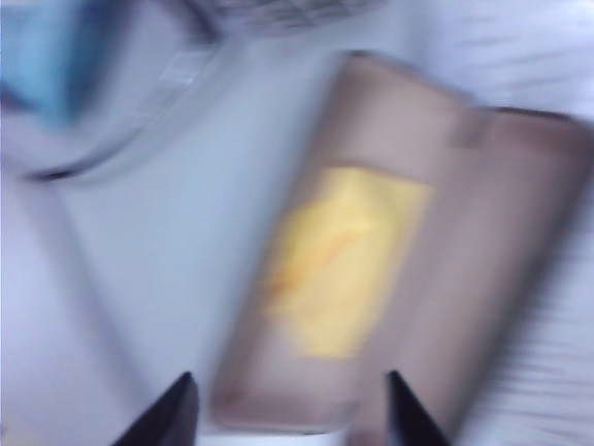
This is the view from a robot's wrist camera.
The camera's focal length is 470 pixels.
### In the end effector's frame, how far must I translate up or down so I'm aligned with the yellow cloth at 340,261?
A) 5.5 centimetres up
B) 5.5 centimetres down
B

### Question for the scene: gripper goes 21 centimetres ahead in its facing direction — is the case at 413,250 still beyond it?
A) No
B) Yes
A

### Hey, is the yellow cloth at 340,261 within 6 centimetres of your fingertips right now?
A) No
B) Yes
A

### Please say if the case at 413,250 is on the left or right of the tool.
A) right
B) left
A

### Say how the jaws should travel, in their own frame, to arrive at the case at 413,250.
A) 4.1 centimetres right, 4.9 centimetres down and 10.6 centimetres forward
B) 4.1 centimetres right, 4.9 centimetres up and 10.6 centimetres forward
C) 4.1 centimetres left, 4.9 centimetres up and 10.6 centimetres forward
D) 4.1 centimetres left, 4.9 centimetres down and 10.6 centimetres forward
A

